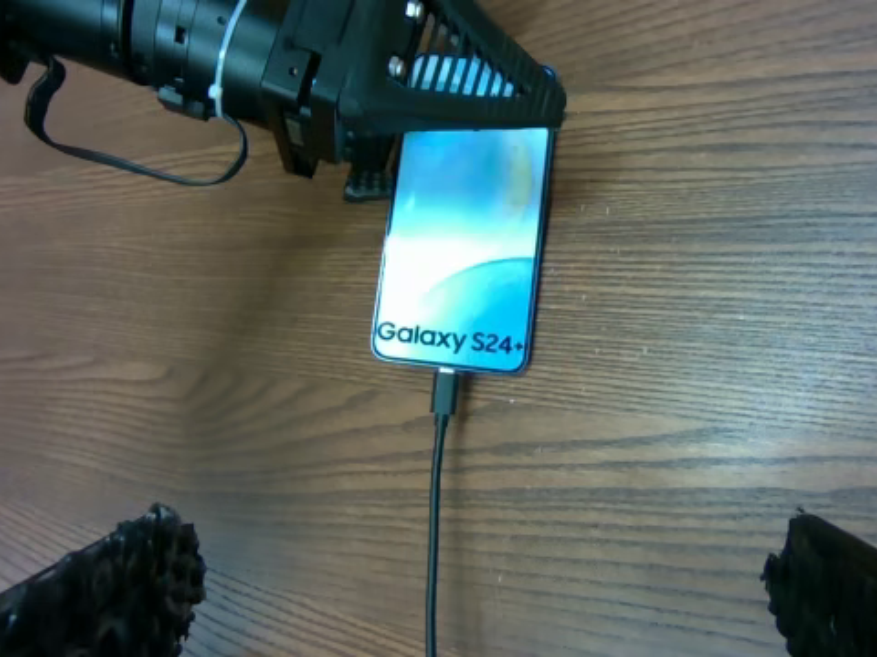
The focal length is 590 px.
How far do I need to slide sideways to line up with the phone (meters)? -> 0.016 metres to the left.
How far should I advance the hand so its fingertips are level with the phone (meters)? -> 0.228 metres.
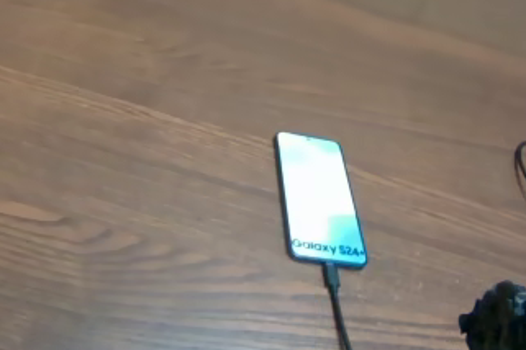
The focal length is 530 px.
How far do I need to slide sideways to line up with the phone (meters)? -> 0.131 metres to the right.
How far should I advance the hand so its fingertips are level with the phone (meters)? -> 0.343 metres.
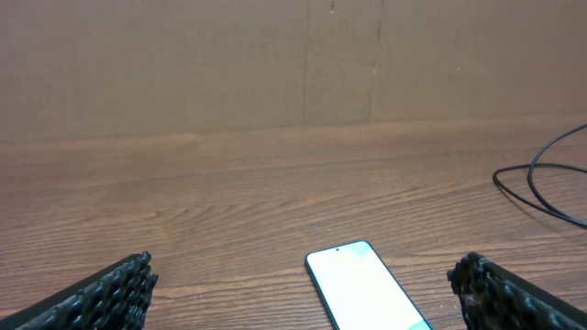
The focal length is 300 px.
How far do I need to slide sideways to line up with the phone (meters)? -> 0.065 metres to the right.
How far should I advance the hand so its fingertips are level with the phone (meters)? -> 0.118 metres.
